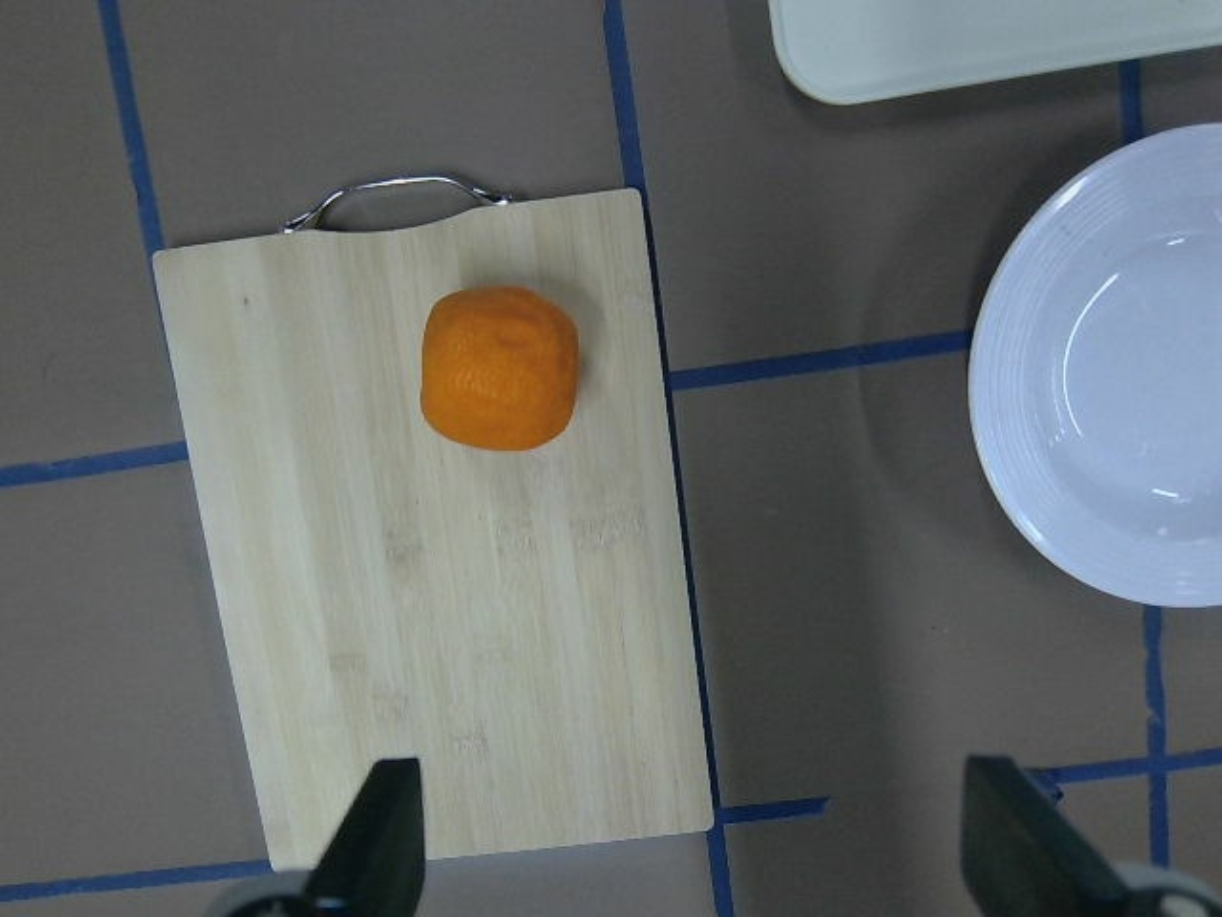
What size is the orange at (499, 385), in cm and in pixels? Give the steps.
Physical span ≈ 7.0 cm
Edge pixels: (499, 287), (499, 449)
Span in pixels = 449 − 287 = 162 px
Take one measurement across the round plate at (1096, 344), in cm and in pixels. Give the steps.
Physical span ≈ 19.8 cm
Edge pixels: (1095, 163), (1095, 587)
Span in pixels = 587 − 163 = 424 px
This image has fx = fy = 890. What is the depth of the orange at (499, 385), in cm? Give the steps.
Depth = focal length × physical span ÷ span in pixels = 890 × 7.0 ÷ 162 = 38.5 cm
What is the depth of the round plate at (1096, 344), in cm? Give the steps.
Depth = focal length × physical span ÷ span in pixels = 890 × 19.8 ÷ 424 = 41.6 cm
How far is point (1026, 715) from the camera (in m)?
0.47
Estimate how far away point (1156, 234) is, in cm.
41.7
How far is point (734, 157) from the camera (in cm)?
42.9
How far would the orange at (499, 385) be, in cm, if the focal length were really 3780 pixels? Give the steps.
Depth = focal length × physical span ÷ span in pixels = 3780 × 7.0 ÷ 162 = 163.3 cm
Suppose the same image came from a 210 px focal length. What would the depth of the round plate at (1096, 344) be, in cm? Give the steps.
Depth = focal length × physical span ÷ span in pixels = 210 × 19.8 ÷ 424 = 9.8 cm
